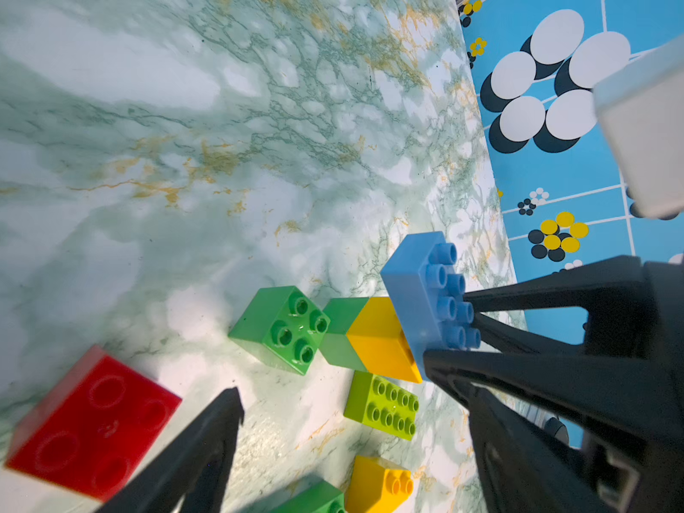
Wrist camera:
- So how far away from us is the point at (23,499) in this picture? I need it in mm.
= 112
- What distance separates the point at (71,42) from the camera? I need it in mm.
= 128
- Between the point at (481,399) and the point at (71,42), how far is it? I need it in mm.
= 214
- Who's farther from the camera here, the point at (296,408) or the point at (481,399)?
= point at (296,408)
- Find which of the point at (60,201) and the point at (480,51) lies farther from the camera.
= point at (480,51)
